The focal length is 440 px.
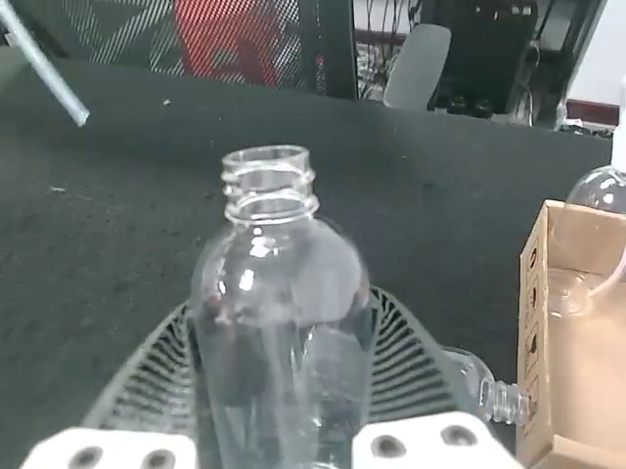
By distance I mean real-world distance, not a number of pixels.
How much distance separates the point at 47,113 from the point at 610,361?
0.522 m

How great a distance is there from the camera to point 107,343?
27.0cm

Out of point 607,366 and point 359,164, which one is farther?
point 359,164

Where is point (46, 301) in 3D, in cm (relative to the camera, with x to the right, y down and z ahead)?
(-18.0, 4.4, 29.1)

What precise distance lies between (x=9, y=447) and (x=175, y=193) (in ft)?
0.646

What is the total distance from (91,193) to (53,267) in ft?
0.244

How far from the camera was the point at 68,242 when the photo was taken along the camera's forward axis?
1.064 ft

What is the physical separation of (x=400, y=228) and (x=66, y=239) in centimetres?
24.6

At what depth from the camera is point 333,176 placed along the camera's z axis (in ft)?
1.181

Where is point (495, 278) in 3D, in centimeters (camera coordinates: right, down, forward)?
(11.4, 2.9, 28.8)

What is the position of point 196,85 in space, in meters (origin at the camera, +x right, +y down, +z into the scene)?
(-0.132, -0.159, 0.469)

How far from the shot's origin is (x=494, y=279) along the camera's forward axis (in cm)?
28.8

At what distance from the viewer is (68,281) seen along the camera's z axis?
0.300 m

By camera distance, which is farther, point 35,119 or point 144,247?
point 35,119

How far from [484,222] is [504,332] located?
0.089 metres

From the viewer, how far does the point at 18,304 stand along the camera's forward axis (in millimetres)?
291

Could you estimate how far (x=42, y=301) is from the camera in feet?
0.956

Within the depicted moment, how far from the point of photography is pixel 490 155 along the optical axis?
368 mm

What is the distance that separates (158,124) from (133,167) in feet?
0.210

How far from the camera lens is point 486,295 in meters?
0.280

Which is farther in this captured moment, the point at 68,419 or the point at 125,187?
the point at 125,187
